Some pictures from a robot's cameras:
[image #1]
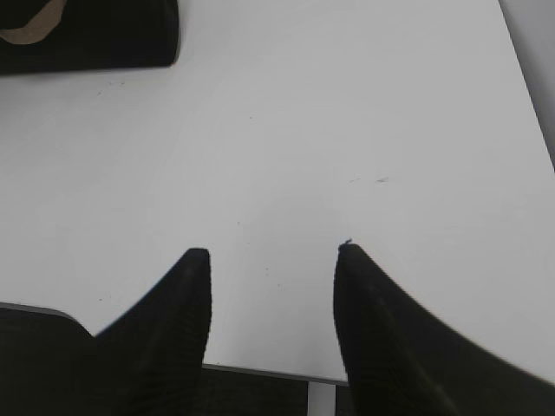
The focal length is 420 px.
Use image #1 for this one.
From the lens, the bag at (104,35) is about forty-two centimetres away.
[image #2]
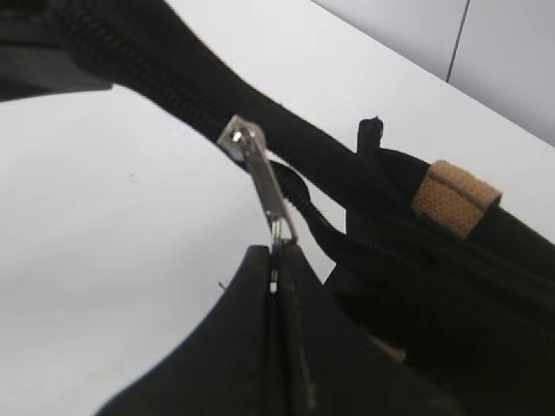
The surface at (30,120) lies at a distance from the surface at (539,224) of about fifty-two centimetres.
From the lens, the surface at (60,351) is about thirty-three centimetres away.
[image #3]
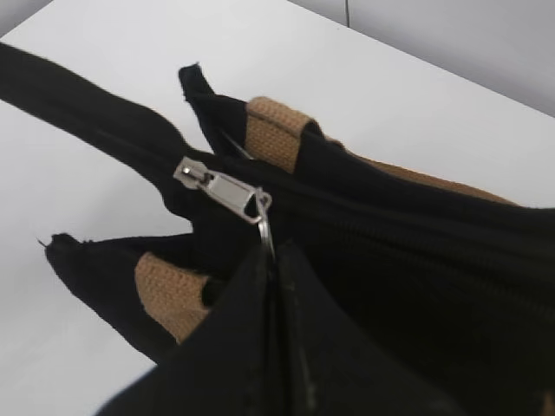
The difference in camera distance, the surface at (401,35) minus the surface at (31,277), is eight centimetres.
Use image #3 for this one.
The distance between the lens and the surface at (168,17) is fifty-one centimetres.
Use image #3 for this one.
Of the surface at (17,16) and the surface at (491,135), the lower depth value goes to the surface at (491,135).
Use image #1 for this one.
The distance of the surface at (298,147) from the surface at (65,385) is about thirty-four centimetres.
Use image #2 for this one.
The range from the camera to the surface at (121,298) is thirty-five centimetres.
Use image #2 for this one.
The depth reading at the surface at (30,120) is forty-nine centimetres.
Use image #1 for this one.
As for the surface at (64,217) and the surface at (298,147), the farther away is the surface at (298,147).
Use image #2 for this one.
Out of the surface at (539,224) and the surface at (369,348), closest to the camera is the surface at (369,348).
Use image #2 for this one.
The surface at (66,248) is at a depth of thirty-eight centimetres.
